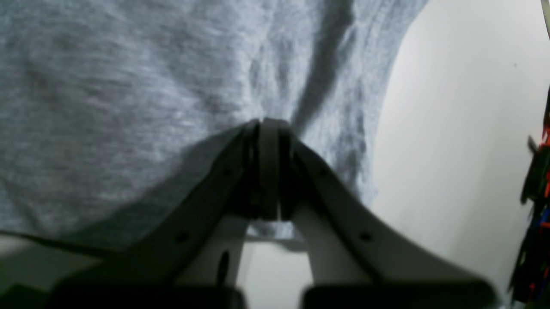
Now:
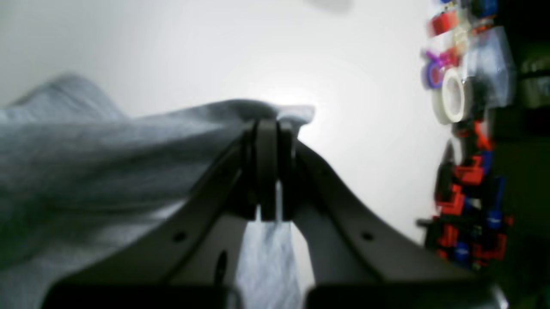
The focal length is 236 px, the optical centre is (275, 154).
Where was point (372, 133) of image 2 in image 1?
out of view
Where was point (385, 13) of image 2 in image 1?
out of view
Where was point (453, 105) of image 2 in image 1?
out of view
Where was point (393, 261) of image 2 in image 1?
on the gripper
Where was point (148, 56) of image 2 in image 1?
out of view
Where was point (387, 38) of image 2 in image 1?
out of view
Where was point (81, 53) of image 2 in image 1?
out of view
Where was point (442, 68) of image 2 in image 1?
out of view
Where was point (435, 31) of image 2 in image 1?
out of view
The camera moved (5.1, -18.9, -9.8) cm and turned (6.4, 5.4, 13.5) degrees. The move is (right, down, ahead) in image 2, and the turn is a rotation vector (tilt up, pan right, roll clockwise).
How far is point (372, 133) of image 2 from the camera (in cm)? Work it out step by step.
In image 1: out of view, so can't triangulate
Depth ≈ 36.1 cm
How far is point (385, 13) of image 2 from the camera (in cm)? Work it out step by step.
In image 1: out of view, so can't triangulate
Depth ≈ 38.4 cm
